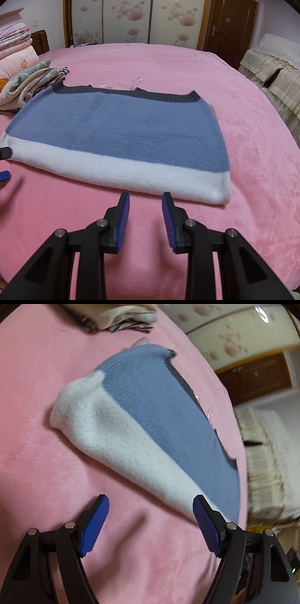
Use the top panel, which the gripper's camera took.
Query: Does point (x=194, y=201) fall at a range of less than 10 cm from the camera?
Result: no
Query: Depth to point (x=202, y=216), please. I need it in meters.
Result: 0.156 m
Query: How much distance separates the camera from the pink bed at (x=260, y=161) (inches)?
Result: 8.5 in
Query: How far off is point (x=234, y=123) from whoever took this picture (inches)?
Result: 11.1 in
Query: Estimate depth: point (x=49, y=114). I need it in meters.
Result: 0.236 m
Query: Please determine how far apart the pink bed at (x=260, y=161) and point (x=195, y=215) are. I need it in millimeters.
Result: 181 mm
